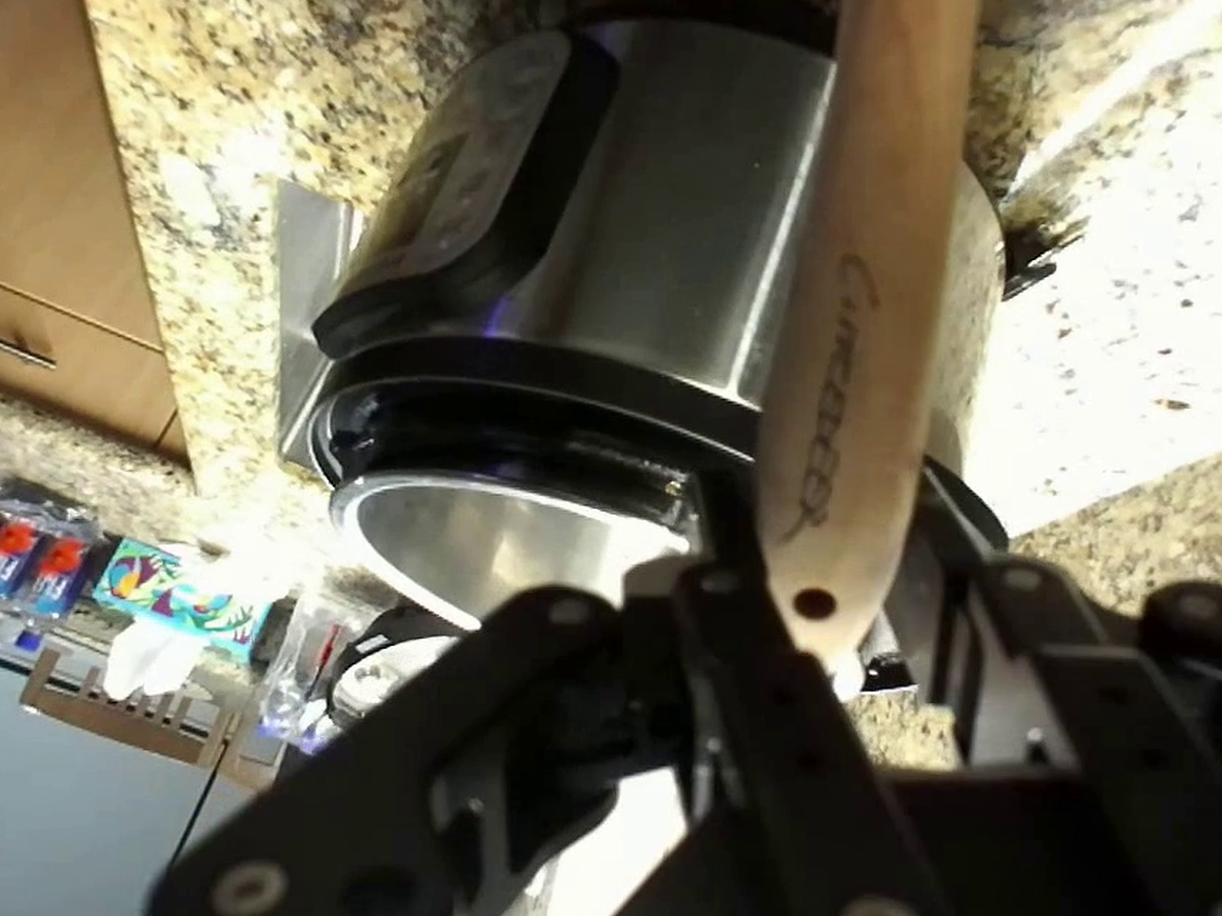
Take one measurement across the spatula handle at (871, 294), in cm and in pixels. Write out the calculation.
Real size ≈ 2.1 cm
Edge pixels: (793, 283), (941, 304)
Size in pixels = √((941 - 793)² + (304 - 283)²) = 149 px
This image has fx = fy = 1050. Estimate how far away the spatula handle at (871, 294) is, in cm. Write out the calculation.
Distance from the camera = focal length · real size / size in pixels = 1050 · 2.1 / 149 = 14.8 cm
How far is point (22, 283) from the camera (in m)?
1.260
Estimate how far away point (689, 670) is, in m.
0.105
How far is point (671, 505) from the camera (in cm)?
29.5
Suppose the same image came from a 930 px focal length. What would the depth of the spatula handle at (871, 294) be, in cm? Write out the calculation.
Distance from the camera = focal length · real size / size in pixels = 930 · 2.1 / 149 = 13.1 cm
